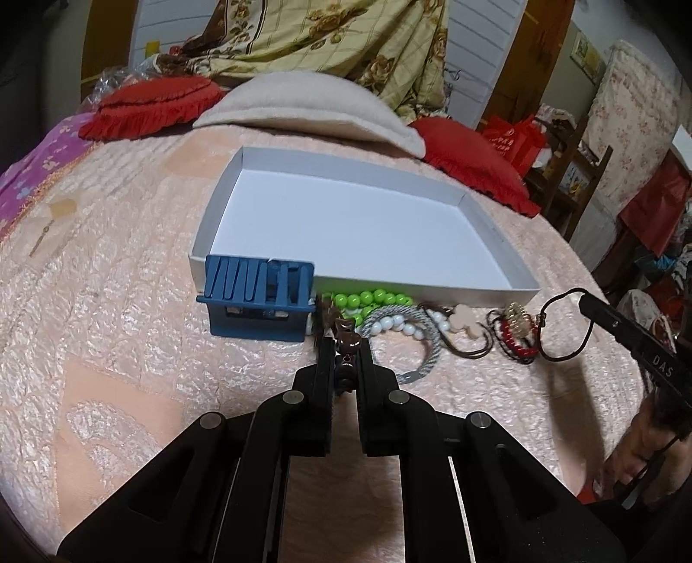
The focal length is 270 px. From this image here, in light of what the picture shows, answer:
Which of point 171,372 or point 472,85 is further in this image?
point 472,85

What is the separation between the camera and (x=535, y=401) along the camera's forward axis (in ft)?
0.573

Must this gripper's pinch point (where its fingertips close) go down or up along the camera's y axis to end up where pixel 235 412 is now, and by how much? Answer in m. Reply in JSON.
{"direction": "down", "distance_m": 0.036}

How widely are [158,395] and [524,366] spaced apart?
0.946ft

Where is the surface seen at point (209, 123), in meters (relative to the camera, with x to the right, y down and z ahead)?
(-0.230, -0.278, 0.359)

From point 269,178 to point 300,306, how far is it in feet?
0.745

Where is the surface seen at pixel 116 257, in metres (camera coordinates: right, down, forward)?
(-0.191, -0.022, 0.164)

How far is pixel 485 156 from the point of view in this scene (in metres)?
0.502

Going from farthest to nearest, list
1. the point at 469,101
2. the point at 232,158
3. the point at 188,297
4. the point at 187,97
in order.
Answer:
the point at 469,101 → the point at 187,97 → the point at 232,158 → the point at 188,297

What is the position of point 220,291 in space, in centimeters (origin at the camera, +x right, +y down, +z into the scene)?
(-6.2, 0.4, 12.5)

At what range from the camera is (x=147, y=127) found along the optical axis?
31.3cm

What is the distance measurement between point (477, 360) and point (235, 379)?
0.182 metres

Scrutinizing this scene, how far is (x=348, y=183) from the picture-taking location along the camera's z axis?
0.336 m

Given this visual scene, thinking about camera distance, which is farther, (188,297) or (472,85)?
(472,85)

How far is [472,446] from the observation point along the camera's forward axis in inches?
2.11

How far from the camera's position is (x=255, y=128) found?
40.6 centimetres

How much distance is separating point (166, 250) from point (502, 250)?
0.374 m

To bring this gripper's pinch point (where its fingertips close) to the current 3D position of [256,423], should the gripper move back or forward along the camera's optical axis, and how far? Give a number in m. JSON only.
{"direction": "back", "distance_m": 0.069}

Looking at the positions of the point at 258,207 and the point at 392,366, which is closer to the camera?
the point at 392,366

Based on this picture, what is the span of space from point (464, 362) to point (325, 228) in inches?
6.89

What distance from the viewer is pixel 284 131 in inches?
16.88

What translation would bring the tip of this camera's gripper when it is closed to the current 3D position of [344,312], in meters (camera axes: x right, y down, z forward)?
(0.002, -0.015, 0.056)

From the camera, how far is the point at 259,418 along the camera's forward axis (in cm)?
6.4

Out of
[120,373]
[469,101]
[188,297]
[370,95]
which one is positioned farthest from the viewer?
[469,101]

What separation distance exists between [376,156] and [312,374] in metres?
0.449

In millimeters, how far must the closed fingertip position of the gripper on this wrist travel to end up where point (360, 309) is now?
61

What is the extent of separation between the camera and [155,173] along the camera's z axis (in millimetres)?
240
